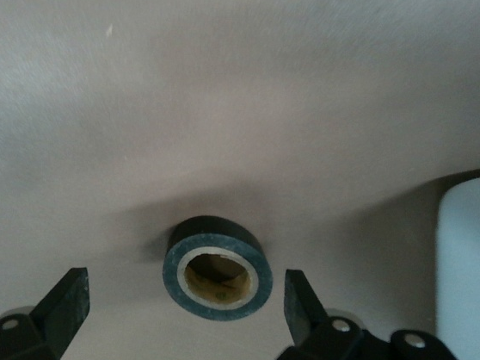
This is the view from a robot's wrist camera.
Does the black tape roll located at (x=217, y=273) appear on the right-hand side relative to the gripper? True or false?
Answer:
true
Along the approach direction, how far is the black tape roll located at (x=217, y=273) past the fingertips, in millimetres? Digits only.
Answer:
12
